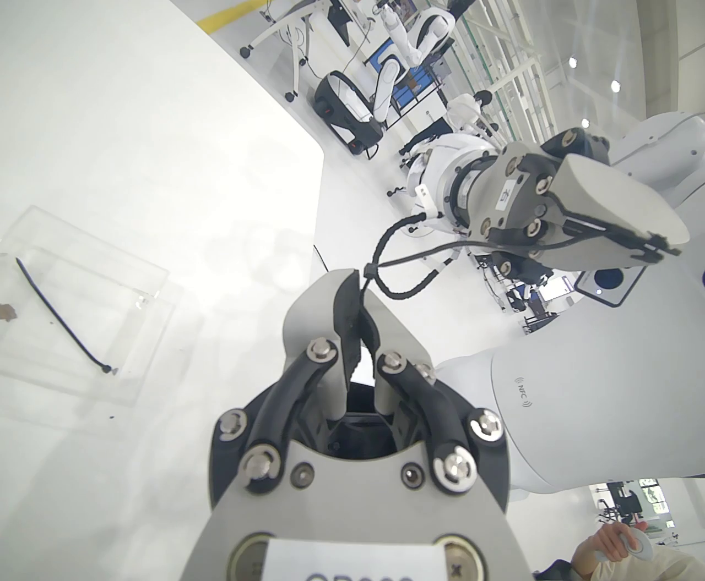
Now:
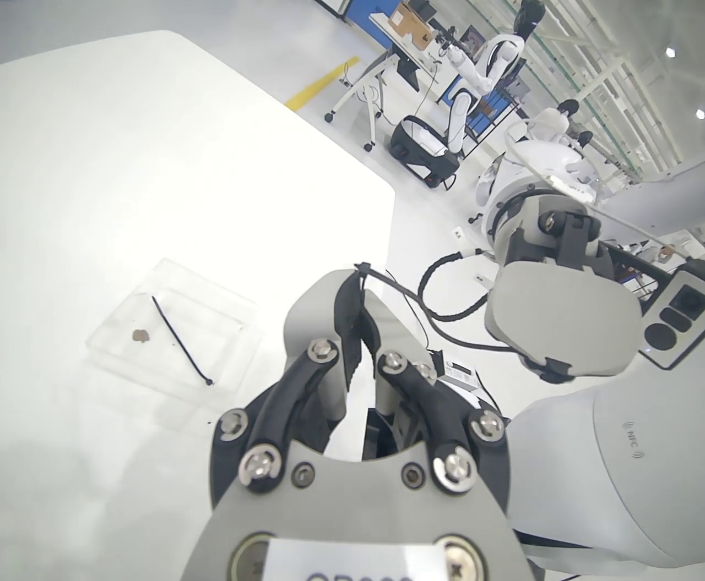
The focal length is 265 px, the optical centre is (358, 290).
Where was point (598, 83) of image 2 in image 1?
[509, 79]
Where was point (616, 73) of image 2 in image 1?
[526, 73]
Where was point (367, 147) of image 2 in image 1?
[288, 97]
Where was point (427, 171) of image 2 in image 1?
[351, 136]
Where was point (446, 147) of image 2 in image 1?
[371, 114]
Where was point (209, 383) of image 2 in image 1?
[107, 370]
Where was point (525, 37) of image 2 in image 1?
[457, 17]
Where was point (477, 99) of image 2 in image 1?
[405, 69]
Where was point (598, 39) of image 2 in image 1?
[518, 35]
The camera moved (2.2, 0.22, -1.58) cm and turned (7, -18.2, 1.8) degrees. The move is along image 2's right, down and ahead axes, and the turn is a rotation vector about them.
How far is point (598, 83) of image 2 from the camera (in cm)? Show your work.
In image 1: (509, 79)
Lens distortion: too large to triangulate
Depth ≈ 404.2 cm
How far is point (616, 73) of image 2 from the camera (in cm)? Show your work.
In image 1: (526, 73)
Lens distortion: too large to triangulate
Depth ≈ 384.7 cm
